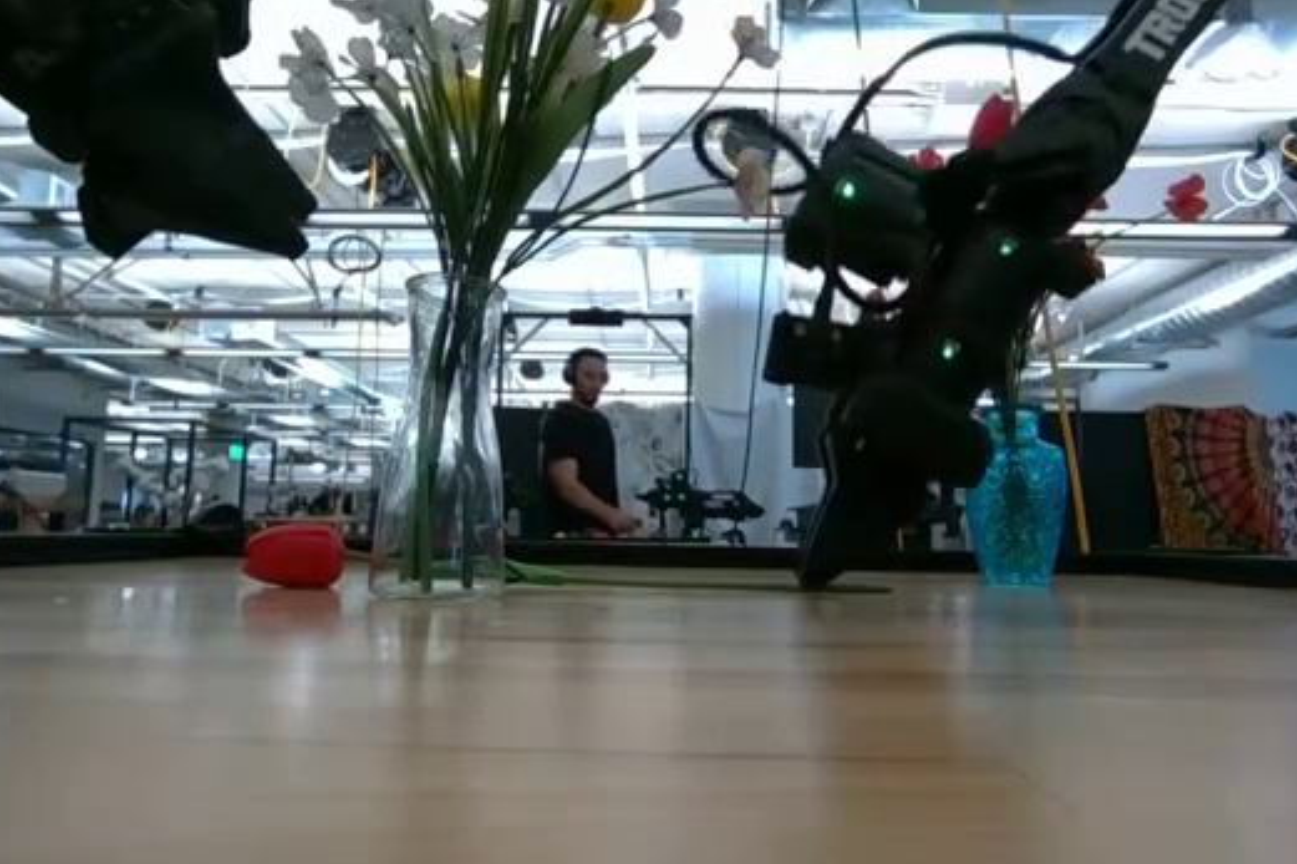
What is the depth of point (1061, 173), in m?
0.389
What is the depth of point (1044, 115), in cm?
39.2
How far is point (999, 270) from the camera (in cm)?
39.7
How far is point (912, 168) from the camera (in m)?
0.430
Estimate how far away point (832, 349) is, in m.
0.391
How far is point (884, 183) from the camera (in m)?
0.415
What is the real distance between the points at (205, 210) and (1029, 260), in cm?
38.1
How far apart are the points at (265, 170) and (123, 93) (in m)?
0.051
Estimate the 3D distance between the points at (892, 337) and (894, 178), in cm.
8.6
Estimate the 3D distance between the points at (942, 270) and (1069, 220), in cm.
7.8
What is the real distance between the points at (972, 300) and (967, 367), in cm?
3.3
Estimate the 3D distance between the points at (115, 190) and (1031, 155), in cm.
41.8
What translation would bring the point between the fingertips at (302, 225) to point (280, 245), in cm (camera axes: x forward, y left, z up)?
0.8, 1.3, -0.7
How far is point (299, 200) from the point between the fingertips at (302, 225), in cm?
2.0
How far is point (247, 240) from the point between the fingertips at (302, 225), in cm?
2.9
